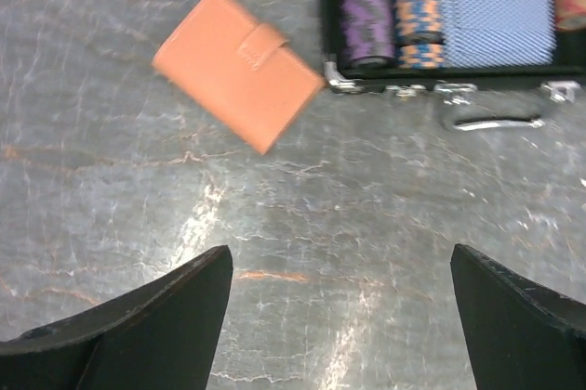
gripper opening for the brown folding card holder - 0.105m
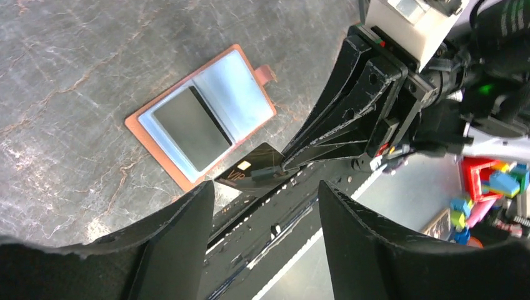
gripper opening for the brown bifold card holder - 0.100m
